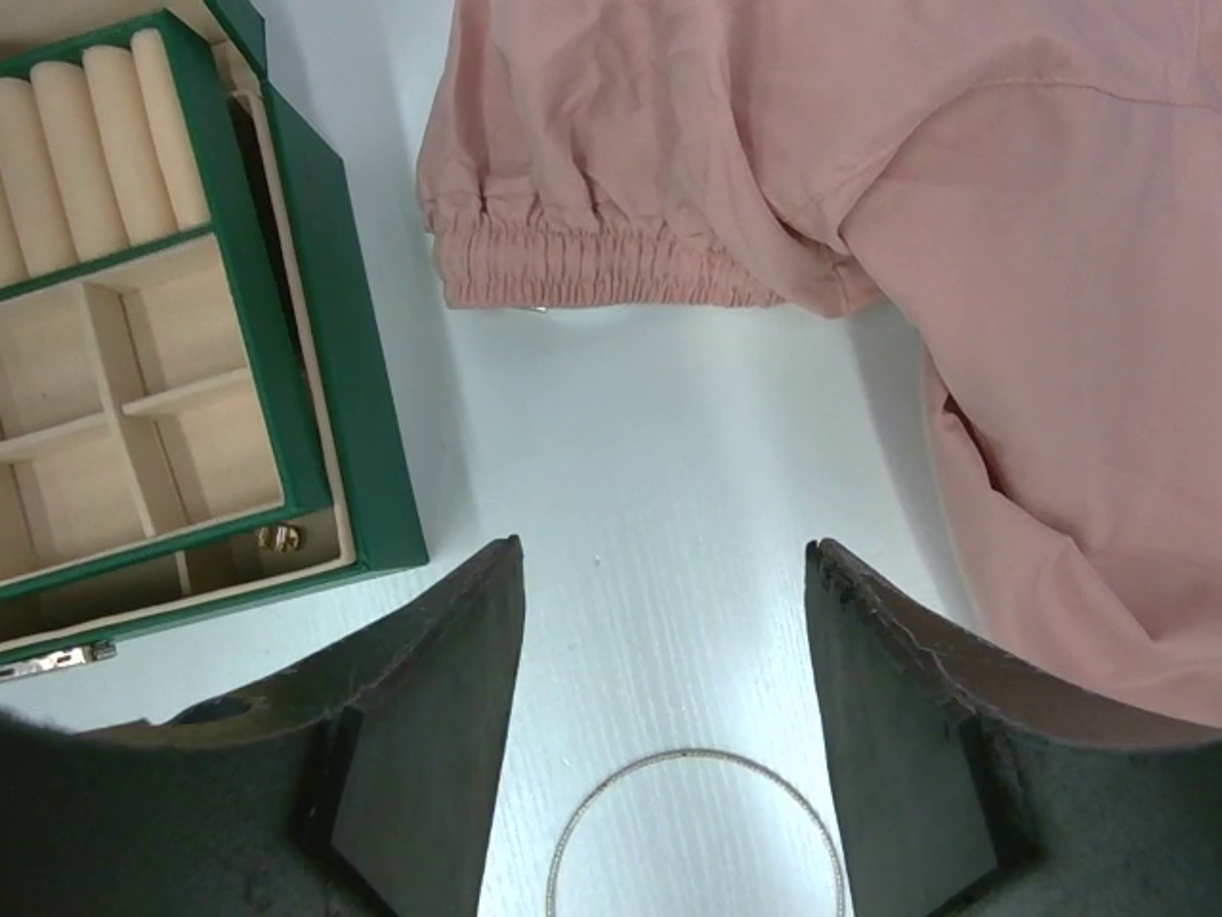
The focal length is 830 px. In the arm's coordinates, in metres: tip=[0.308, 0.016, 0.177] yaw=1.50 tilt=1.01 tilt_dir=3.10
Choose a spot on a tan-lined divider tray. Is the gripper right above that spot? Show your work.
Tan-lined divider tray: at (69, 434)
Spot straight below the gripper: (686, 556)
Offset right in the image ≈ -0.197 m
Offset up in the image ≈ 0.039 m
Image right, in the arm's axes = (cos(yaw), sin(yaw)) = (cos(1.50), sin(1.50)) = (0.071, 0.997)
Image up, in the arm's axes = (-sin(yaw), cos(yaw)) = (-0.997, 0.071)
Move = offset right × image right + offset up × image up = -0.197 × (0.071, 0.997) + 0.039 × (-0.997, 0.071) = (-0.053, -0.194) m
New position = tip + move = (0.308, 0.016) + (-0.053, -0.194) = (0.255, -0.178) m
Distance to move = √((-0.053)² + (-0.194)²) = 0.201 m
Lined up (within 0.02 m)? 0.201 ≥ 0.02, so no
